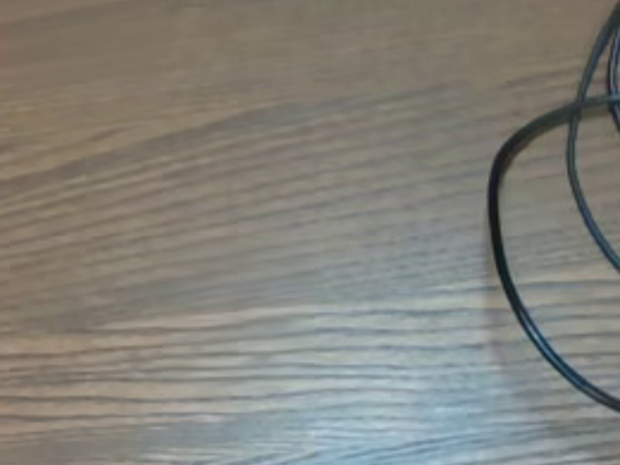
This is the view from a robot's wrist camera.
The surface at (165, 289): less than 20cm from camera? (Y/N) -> N.
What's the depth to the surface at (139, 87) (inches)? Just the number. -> 18.3
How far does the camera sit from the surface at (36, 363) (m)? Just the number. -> 0.405
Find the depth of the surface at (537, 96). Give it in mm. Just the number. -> 424
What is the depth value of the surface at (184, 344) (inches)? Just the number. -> 15.6
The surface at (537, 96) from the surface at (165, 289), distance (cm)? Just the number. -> 22.8
